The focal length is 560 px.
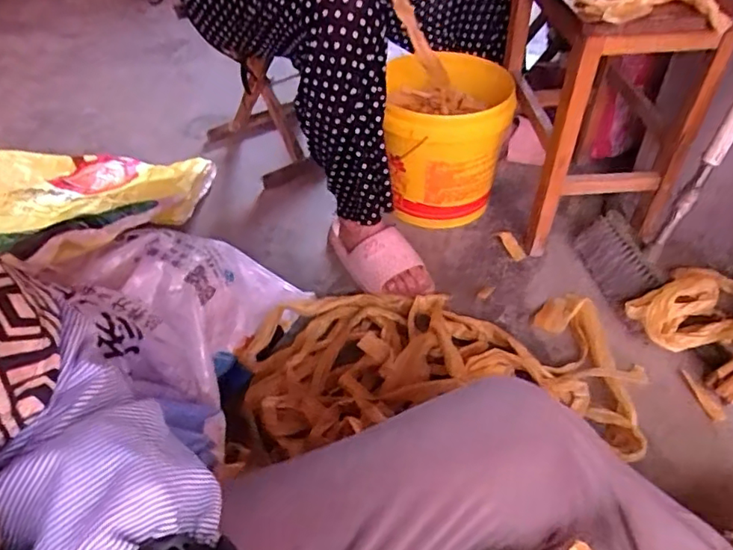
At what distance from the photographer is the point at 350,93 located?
2.474ft

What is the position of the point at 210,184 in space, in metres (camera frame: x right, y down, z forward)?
(-0.316, -0.182, 1.146)

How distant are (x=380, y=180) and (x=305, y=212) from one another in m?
0.32

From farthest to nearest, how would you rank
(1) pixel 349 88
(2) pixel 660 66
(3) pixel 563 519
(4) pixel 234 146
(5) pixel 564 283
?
(4) pixel 234 146 → (2) pixel 660 66 → (5) pixel 564 283 → (1) pixel 349 88 → (3) pixel 563 519

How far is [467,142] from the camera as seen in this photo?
95.0 centimetres

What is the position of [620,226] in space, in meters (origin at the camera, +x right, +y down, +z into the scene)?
(0.422, -0.080, 0.930)

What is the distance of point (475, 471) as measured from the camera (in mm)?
363

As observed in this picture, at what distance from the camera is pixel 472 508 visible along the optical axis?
365 mm

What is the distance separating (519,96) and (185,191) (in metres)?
0.61

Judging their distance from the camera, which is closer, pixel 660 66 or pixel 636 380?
pixel 636 380

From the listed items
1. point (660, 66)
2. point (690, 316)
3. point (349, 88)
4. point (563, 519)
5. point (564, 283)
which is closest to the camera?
point (563, 519)

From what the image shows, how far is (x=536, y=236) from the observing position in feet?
3.29

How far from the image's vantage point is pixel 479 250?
1034mm

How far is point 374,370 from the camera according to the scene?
2.598 feet

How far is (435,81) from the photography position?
1046 mm

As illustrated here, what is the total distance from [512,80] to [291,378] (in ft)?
2.11

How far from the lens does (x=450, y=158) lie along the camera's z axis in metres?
0.96

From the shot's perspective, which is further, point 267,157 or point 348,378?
point 267,157

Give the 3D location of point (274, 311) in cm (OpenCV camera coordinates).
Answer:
(-13.8, 5.5, 85.1)

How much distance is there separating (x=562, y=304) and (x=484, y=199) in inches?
9.87

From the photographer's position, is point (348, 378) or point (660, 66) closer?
point (348, 378)

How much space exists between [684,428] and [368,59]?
2.165 ft

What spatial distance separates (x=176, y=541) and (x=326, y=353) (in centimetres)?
59.8
